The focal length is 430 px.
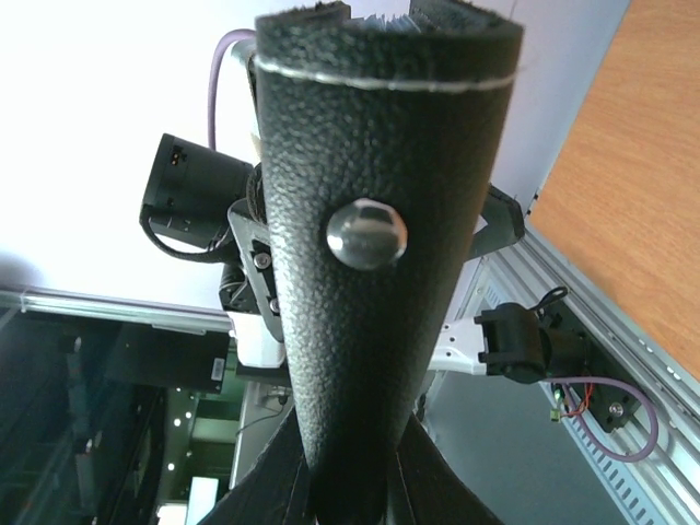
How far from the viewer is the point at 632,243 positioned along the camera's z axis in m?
0.512

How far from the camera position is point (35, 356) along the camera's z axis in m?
3.508

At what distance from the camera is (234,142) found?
65.9 cm

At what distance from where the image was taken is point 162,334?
915 millimetres

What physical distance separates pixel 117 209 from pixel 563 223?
0.712 m

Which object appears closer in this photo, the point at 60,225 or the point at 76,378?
the point at 60,225

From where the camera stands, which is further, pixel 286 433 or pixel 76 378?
pixel 76 378

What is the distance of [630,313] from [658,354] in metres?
0.056

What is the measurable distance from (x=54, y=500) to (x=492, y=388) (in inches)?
164.14

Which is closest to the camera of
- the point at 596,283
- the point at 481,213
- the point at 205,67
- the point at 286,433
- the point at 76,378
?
the point at 286,433

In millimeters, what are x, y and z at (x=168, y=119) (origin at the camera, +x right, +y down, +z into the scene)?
(-268, -210, 644)

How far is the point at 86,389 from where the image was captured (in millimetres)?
3878

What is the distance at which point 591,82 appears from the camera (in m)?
0.668

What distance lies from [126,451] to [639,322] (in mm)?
4445

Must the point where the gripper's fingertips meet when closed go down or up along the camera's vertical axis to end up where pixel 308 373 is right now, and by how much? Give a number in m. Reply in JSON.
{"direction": "up", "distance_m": 0.021}

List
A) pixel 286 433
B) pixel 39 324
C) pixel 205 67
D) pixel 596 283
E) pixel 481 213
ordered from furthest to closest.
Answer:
pixel 39 324, pixel 205 67, pixel 596 283, pixel 481 213, pixel 286 433

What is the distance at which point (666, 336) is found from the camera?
0.453m

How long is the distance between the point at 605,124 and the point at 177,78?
1.974 ft

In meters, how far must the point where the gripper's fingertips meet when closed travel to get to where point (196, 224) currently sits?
0.201

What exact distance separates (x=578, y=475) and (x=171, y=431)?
11.023 feet

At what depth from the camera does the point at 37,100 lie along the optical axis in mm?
614

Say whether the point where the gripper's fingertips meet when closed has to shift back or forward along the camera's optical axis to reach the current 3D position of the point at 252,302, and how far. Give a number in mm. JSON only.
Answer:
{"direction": "forward", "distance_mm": 243}

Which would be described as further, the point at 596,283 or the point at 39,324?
the point at 39,324

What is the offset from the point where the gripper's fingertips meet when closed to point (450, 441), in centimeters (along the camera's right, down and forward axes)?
(20.8, 33.3, 76.9)

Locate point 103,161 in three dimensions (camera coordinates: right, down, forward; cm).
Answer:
(-38.2, -15.4, 67.0)

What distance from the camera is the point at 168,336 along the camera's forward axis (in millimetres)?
918

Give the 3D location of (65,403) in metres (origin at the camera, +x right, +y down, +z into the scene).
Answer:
(-2.473, 1.261, 3.734)
